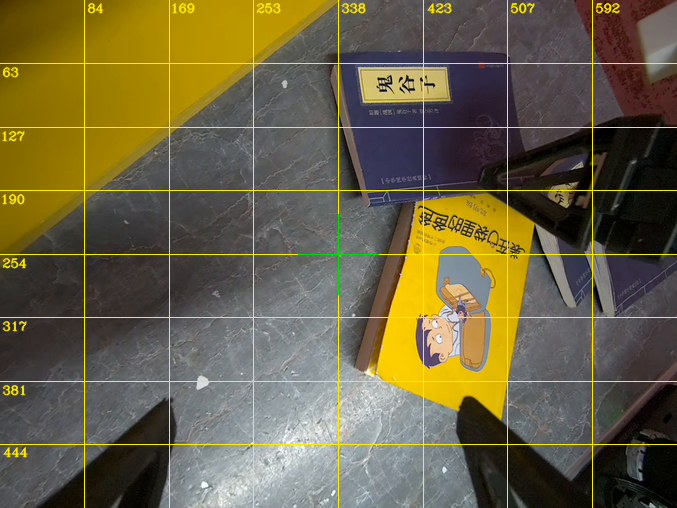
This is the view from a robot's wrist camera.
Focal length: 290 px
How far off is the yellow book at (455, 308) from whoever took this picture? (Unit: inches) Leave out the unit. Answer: 9.8
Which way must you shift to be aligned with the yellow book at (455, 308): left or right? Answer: right
